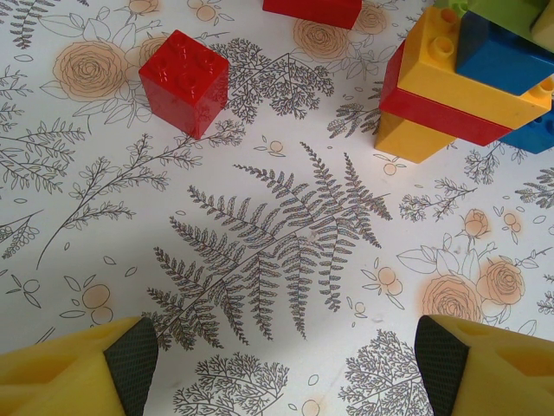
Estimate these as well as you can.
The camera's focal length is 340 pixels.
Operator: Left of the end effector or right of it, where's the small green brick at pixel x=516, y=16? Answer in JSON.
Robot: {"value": "right"}
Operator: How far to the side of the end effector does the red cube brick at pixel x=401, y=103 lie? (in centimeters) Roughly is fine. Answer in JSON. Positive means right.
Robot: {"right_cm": 6}
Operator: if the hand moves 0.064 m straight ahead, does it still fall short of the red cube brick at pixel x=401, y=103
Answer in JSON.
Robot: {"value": true}
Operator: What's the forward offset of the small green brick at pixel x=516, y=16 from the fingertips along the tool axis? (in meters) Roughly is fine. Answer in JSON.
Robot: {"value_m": 0.06}
